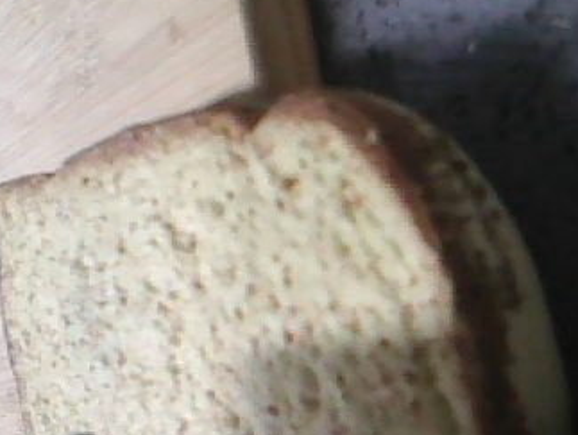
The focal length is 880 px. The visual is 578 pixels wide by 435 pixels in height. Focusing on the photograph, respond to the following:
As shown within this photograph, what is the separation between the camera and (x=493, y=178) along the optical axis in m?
0.140

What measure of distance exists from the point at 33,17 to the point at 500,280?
0.539 feet

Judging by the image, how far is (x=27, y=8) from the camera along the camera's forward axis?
23.3cm

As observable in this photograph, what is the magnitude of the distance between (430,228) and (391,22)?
0.197 ft

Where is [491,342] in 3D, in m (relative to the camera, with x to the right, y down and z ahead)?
(0.024, 0.015, 0.104)

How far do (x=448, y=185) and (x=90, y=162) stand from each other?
85 mm

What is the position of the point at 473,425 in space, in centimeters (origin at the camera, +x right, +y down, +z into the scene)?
(2.2, 2.5, 10.4)

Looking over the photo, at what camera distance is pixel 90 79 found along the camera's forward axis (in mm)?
210

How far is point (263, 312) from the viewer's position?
5.23 inches

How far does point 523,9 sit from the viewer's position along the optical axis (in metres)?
0.134

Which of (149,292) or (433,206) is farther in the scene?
(149,292)

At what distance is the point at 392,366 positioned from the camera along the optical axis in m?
0.114

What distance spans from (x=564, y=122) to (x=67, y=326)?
11.0 cm

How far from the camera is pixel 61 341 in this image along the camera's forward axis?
190 mm

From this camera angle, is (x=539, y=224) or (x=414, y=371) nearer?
(x=414, y=371)

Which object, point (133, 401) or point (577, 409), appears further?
point (133, 401)

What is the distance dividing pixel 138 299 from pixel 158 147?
29mm

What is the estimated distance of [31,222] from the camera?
0.195m

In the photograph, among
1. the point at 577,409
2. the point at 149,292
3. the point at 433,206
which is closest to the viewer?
the point at 433,206

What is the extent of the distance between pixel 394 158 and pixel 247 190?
30mm

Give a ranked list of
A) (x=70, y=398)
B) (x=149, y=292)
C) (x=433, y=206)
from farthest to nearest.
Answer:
(x=70, y=398) → (x=149, y=292) → (x=433, y=206)

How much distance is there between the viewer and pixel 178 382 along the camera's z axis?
0.503 ft

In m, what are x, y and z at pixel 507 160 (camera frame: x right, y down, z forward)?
(0.034, -0.009, 0.138)
